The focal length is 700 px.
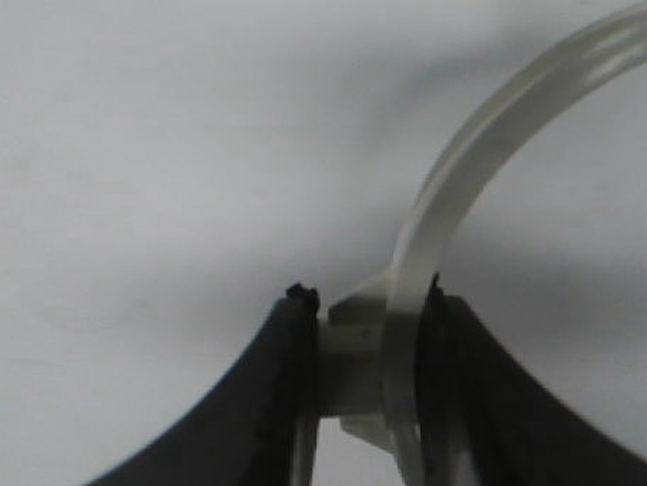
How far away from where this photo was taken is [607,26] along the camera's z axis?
0.109 metres

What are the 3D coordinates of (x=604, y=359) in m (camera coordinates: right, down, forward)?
(0.088, 0.037, 0.220)

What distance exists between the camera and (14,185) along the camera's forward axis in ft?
0.741

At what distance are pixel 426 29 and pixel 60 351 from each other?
0.154 m

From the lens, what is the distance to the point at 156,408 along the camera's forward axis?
0.234 meters

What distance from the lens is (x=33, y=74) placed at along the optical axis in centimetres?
22.0

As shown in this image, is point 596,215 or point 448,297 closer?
point 448,297

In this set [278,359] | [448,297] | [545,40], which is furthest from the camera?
[545,40]

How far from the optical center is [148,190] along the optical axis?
8.77 inches

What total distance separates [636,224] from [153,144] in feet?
0.498

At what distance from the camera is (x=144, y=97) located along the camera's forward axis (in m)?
0.218

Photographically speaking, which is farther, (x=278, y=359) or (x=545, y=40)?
(x=545, y=40)

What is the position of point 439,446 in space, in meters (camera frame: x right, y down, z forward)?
(0.017, 0.030, 0.105)

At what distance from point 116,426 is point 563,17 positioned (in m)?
0.190

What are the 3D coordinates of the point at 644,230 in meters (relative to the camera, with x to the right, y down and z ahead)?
(0.099, -0.004, 0.212)

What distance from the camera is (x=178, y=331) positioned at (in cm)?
22.9

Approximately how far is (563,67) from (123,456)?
19.1 cm

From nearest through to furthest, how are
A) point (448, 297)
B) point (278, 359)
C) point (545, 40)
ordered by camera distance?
point (278, 359), point (448, 297), point (545, 40)

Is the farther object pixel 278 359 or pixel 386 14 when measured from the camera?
pixel 386 14

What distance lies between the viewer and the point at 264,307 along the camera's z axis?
0.226 meters

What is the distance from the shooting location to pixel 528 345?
0.221 m

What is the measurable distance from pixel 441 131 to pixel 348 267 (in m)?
0.051

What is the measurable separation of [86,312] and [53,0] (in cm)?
9.8
